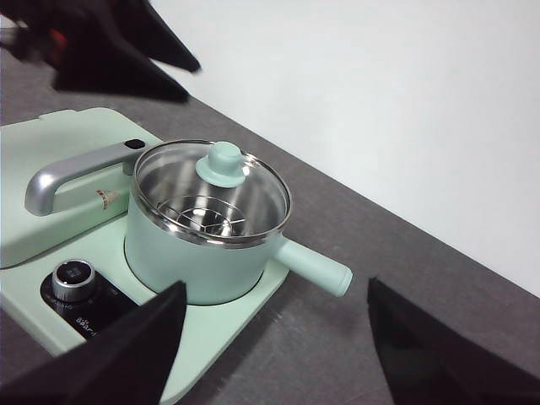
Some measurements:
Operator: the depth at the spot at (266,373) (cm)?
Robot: 39.8 cm
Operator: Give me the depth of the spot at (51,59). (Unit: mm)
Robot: 256 mm
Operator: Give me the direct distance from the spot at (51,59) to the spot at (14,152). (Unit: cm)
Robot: 20.2 cm
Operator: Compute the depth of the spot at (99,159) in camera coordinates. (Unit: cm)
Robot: 38.3 cm
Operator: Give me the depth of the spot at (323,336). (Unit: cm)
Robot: 46.0 cm
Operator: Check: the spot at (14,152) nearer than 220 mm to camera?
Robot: no
